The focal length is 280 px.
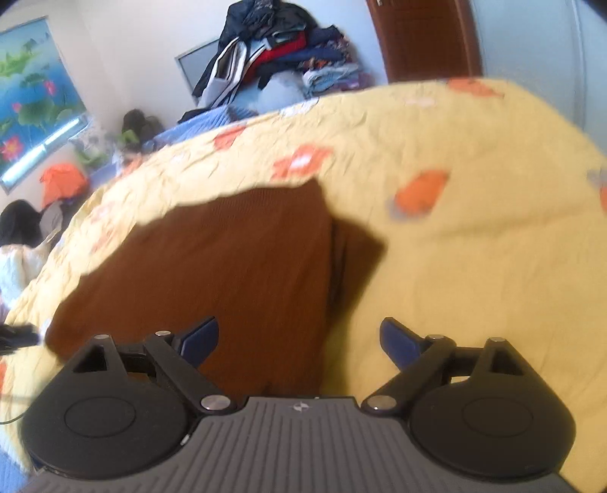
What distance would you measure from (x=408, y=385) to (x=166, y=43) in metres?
3.018

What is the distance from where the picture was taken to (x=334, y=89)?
1804mm

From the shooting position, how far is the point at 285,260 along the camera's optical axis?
268mm

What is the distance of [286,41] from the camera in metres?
1.497

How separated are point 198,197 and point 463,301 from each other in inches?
16.52

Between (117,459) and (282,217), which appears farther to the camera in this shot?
(282,217)

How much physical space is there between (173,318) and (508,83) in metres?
0.777

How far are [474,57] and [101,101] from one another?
10.418ft

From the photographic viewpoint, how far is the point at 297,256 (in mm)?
265

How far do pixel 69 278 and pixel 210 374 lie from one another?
46.9cm

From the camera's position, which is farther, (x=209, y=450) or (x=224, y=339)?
(x=224, y=339)

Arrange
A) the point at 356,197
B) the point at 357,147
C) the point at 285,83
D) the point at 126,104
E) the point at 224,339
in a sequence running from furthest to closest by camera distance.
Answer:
the point at 126,104 → the point at 285,83 → the point at 357,147 → the point at 356,197 → the point at 224,339

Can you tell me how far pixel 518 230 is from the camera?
19.9cm

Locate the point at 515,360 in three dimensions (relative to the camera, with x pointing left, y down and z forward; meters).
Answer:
(-0.067, 0.033, 0.065)

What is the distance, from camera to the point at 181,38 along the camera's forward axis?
1.857 metres

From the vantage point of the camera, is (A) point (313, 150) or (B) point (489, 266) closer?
(B) point (489, 266)

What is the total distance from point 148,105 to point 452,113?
3012mm

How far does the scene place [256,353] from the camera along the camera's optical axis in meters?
0.209

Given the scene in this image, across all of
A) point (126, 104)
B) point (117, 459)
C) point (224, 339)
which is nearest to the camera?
point (117, 459)

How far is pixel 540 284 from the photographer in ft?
0.524

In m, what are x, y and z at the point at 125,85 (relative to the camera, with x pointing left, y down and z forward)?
(1.868, -1.786, 2.160)

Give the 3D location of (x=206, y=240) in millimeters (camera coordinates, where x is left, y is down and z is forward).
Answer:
(119, -17, 342)

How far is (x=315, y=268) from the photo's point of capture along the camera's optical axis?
9.76 inches
